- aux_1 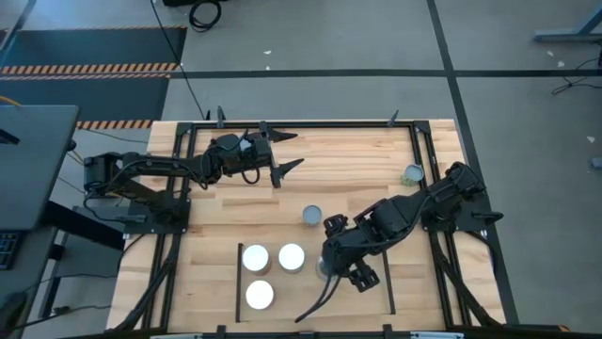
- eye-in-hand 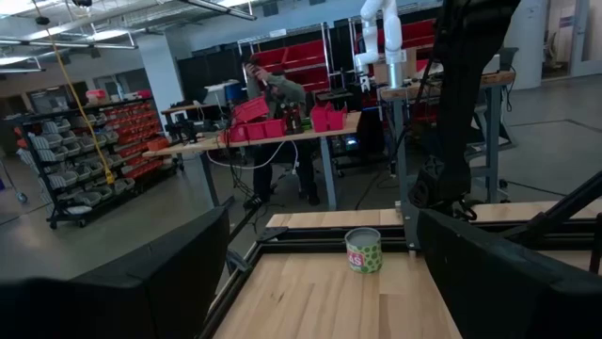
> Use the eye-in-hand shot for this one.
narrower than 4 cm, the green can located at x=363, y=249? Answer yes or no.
no
